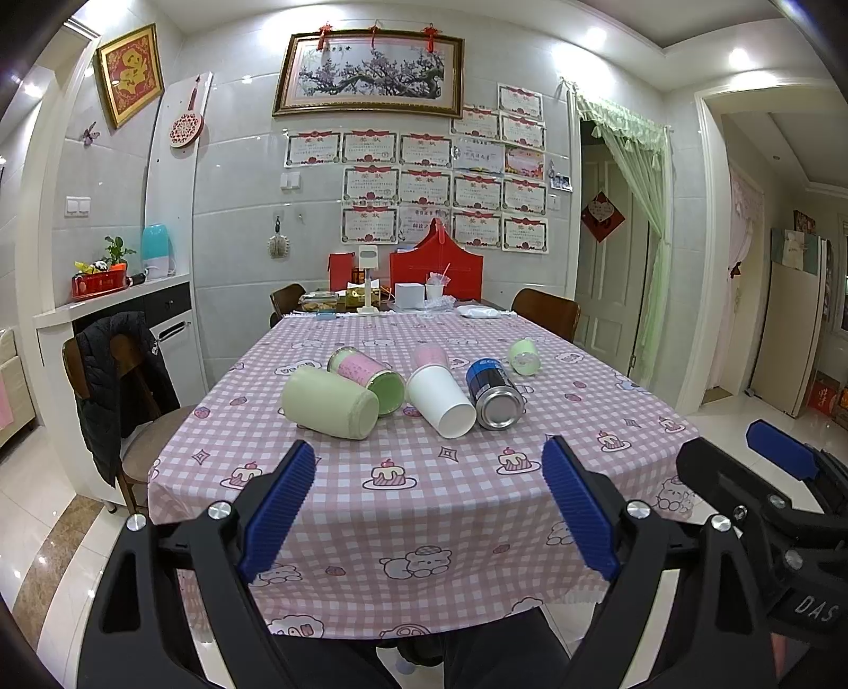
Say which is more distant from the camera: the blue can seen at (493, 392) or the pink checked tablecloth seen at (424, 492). blue can
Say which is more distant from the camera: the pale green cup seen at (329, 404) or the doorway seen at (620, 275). doorway
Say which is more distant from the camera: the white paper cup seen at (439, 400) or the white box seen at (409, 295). white box
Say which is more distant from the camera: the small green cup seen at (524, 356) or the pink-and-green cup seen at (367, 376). small green cup
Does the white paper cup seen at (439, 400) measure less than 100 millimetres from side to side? Yes
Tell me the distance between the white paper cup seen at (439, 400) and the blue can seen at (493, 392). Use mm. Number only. 70
